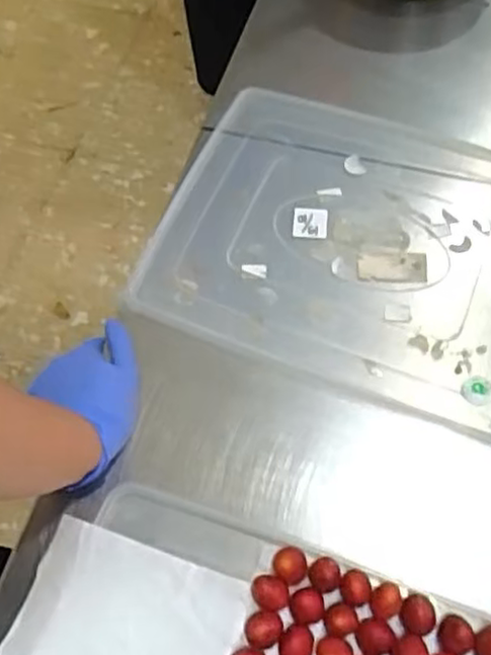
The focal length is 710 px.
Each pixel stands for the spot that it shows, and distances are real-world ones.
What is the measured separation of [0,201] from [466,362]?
1292 millimetres

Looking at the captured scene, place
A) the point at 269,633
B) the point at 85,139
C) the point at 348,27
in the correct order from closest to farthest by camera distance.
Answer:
the point at 269,633 → the point at 348,27 → the point at 85,139

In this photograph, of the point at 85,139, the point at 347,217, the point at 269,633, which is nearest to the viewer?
the point at 269,633

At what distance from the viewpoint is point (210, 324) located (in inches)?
24.02

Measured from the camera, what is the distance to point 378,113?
0.708 metres

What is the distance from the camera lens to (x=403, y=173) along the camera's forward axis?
0.674 m

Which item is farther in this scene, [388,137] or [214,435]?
[388,137]

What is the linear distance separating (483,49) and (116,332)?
1.640ft

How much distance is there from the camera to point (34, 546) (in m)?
0.551

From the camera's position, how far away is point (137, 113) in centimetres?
167.6

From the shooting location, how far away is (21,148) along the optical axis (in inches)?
64.03

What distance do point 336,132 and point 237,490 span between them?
1.188 feet

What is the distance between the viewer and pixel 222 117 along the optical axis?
2.320 ft

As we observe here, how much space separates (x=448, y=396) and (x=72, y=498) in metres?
0.306

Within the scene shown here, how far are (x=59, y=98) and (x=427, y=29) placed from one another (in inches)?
45.17

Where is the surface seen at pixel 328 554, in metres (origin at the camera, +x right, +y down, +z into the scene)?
(0.060, 0.160, 0.527)

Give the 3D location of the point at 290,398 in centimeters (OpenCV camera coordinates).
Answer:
(3.6, 5.6, 58.5)

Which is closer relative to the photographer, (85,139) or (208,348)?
(208,348)

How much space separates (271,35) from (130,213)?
2.786ft

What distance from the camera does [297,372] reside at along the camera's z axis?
59.3 cm

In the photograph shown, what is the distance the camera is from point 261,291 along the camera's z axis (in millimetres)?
622

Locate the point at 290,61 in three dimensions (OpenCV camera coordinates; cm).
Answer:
(4.8, -28.6, 73.1)
